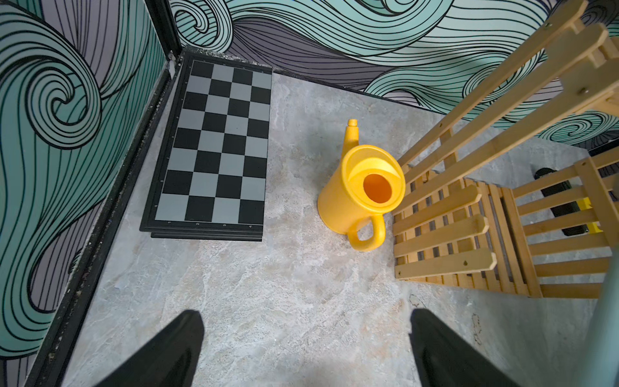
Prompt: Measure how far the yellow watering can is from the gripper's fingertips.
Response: 206mm

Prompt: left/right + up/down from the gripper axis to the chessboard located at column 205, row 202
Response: left by 144mm and down by 60mm

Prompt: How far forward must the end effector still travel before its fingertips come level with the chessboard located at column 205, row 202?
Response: 213mm

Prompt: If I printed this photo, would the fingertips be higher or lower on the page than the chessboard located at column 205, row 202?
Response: lower

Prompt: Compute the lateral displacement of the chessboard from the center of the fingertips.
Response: left by 144mm

